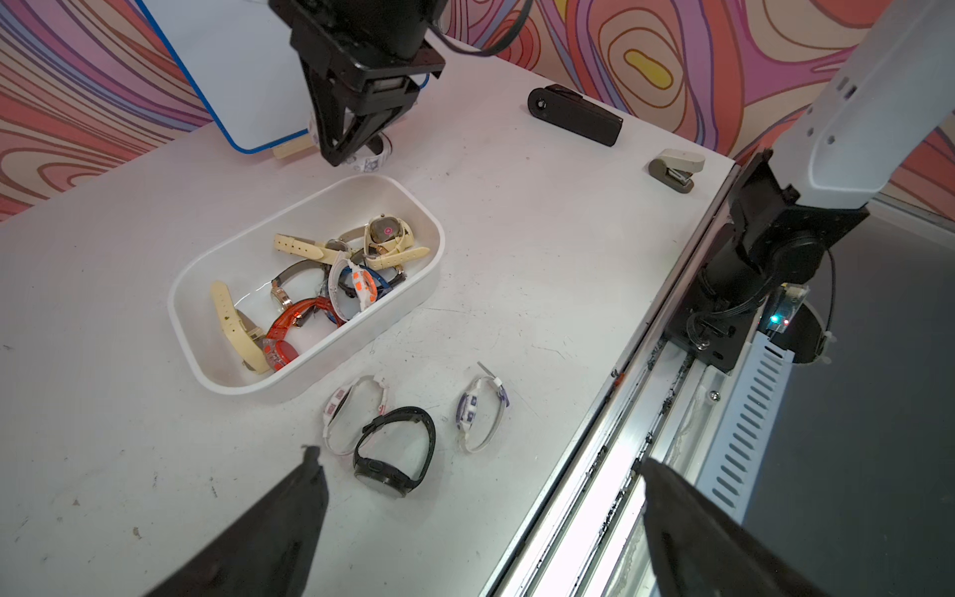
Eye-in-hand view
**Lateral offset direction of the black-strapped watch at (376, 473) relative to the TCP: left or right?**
left

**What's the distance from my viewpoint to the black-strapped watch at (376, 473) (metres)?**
0.250

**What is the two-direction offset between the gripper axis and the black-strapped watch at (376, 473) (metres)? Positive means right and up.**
[-0.076, -0.137]

